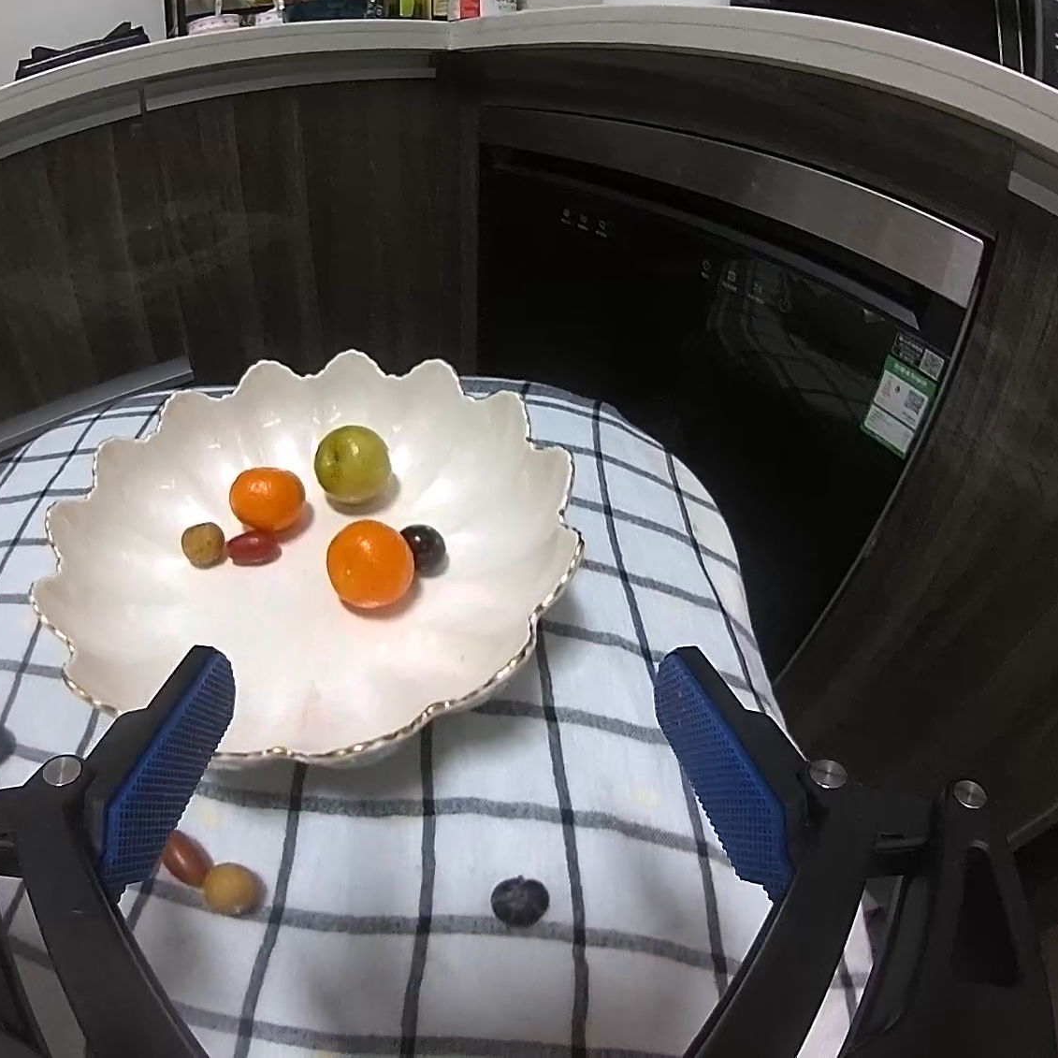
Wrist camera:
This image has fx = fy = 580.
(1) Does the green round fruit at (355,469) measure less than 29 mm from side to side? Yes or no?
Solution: No
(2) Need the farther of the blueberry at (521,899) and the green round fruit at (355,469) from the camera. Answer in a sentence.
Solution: It's the green round fruit.
